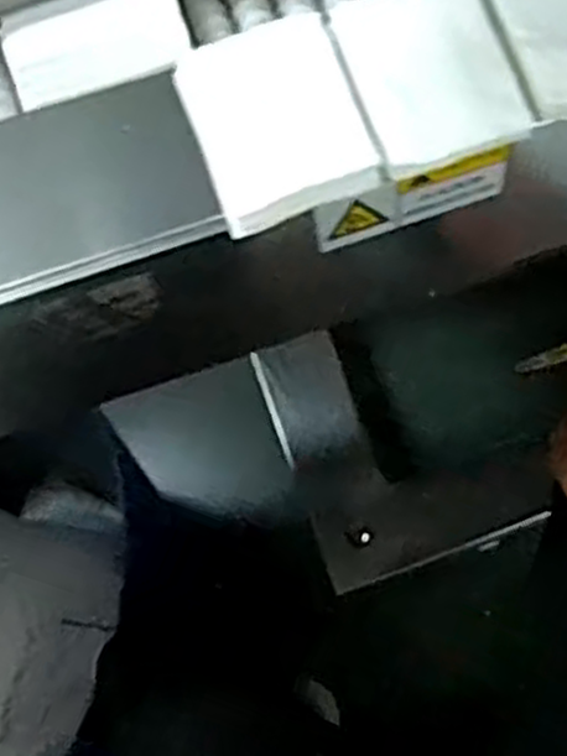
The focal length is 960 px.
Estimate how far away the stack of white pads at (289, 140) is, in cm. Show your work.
Opposite edges: (243, 33), (310, 211)
Real span ≈ 9.3 cm
Apparent span = √((310 - 243)² + (211 - 33)²) = 190 px
Depth = focal length · real span / apparent span = 960 · 9.3 / 190 = 47.0 cm
